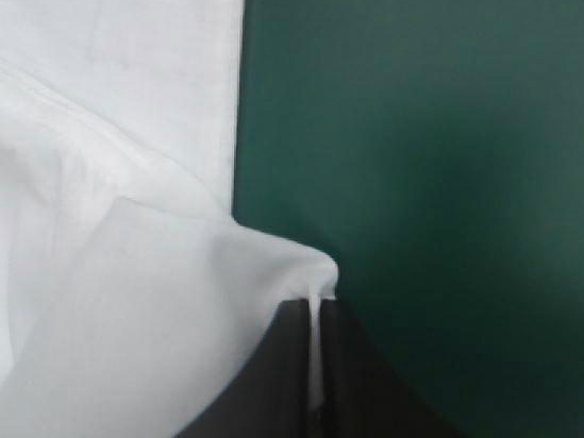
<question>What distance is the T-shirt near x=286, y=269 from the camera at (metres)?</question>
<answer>The camera is 0.129m from the T-shirt near x=286, y=269.</answer>
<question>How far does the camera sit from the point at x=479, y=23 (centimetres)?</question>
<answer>It's roughly 11.6cm from the lens.</answer>
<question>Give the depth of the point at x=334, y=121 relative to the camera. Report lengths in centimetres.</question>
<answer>About 12.8cm from the camera.</answer>
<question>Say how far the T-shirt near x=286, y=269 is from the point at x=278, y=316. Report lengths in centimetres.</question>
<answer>That's roughly 2.2cm.</answer>
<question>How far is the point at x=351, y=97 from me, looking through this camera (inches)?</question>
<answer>Close to 5.0in.</answer>
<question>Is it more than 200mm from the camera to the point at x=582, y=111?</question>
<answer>no</answer>
